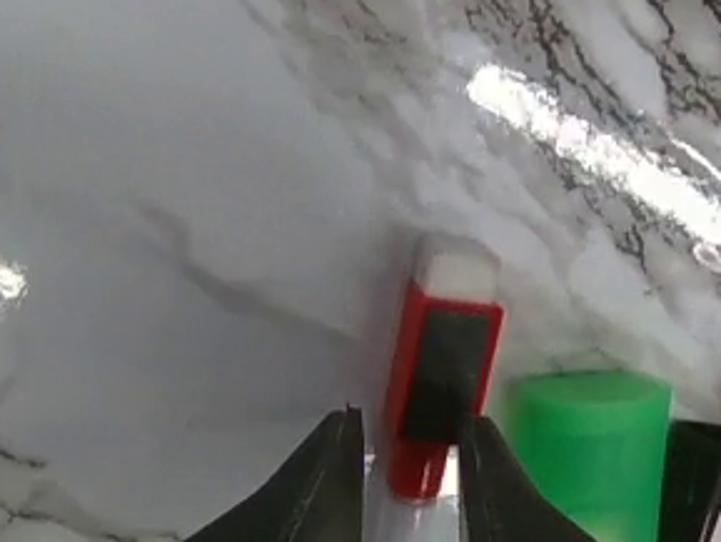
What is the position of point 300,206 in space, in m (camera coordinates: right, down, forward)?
(-0.009, -0.010, 0.148)

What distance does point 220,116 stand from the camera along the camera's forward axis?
0.143m

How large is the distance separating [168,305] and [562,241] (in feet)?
0.205

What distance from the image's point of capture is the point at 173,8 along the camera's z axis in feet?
0.454

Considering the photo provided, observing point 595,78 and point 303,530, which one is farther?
point 595,78

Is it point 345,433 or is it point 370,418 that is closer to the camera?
point 345,433

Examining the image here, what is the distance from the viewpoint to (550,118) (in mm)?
151

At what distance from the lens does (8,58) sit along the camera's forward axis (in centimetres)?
13.7

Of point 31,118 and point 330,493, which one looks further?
point 31,118

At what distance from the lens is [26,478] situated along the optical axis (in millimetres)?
152

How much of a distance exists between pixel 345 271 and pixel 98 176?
38mm

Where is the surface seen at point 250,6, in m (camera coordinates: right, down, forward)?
(-0.015, -0.037, 0.140)

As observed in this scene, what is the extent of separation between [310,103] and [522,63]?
33 millimetres

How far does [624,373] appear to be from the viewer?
0.163m

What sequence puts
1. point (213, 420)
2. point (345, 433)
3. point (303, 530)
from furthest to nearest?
point (213, 420) → point (345, 433) → point (303, 530)

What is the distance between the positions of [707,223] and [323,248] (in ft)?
0.213

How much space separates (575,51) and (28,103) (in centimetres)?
7.9

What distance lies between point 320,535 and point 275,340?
0.055 m

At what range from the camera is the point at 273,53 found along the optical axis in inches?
5.60

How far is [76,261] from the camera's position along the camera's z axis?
145 millimetres

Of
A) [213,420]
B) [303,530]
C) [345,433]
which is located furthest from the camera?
[213,420]

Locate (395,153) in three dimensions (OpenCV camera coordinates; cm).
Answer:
(0.6, -1.8, 14.9)

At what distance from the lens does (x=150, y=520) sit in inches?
6.19
